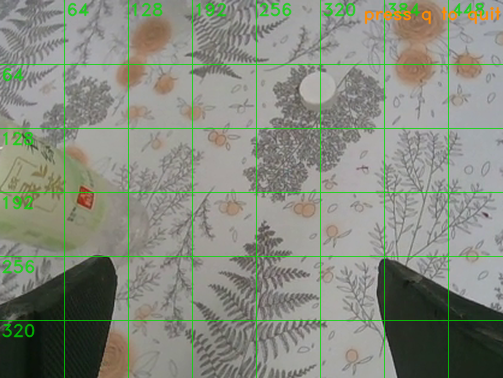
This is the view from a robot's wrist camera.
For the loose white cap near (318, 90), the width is 0.029 m.
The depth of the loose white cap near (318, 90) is 0.372 m.
